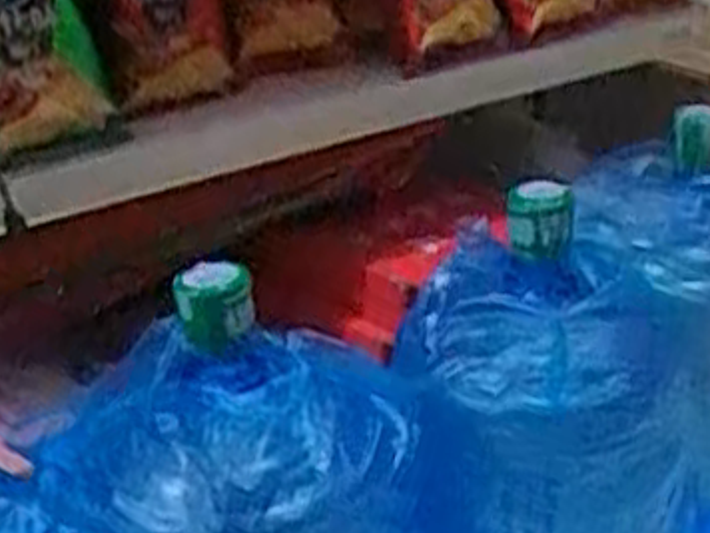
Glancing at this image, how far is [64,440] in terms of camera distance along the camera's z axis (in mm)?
972

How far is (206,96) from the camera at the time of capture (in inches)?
53.30

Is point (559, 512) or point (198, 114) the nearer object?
point (559, 512)

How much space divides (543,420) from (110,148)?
0.488 m

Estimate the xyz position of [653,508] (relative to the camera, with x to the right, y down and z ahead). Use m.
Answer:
(0.267, 0.217, 1.111)

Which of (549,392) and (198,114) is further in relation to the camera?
(198,114)

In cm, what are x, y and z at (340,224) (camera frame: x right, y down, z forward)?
(-1.7, -4.9, 148.1)

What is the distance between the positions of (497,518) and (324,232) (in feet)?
1.601

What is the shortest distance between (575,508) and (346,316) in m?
0.460

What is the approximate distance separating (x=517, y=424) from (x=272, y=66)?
53.5cm

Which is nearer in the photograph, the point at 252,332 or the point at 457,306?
the point at 252,332

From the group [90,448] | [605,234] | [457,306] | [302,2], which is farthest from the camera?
[302,2]

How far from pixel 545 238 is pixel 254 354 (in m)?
0.279

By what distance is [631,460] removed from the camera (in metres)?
1.056

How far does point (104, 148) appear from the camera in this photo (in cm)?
120.5

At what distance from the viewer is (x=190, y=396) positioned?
3.161 feet

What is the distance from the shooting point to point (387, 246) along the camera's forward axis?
4.795 feet

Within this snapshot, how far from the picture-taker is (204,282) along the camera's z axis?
0.958m

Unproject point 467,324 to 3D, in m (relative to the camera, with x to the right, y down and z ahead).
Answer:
(0.098, 0.050, 1.084)

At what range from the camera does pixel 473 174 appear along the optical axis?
4.701 feet

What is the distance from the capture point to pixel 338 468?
94.5 cm

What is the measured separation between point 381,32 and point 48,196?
0.435 meters

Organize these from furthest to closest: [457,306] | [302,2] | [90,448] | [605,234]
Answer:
[302,2] → [605,234] → [457,306] → [90,448]
